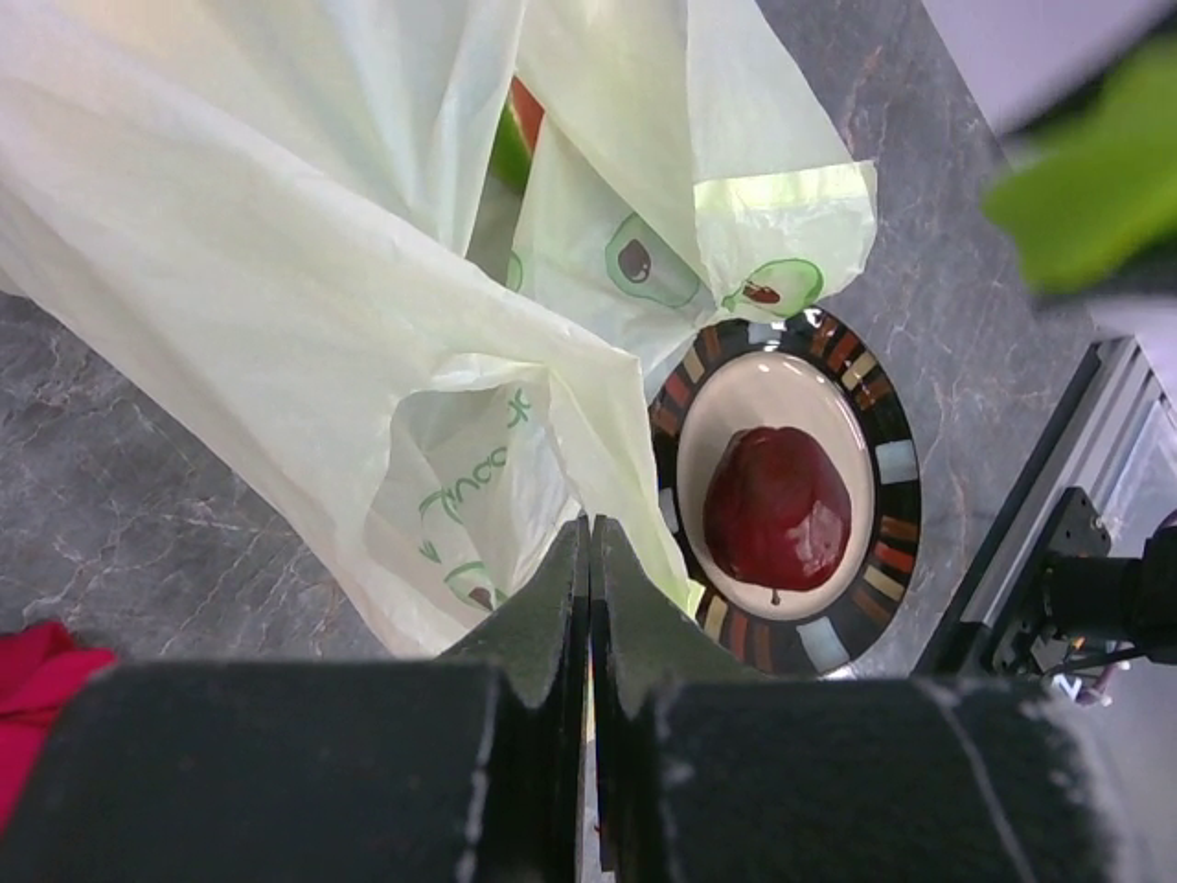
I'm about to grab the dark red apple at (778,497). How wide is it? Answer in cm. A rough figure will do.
7 centimeters.
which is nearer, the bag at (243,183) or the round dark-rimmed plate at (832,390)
The bag.
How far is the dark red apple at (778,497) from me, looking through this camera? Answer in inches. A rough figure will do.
14 inches.
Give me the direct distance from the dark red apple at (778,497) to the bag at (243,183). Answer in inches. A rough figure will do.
10 inches.
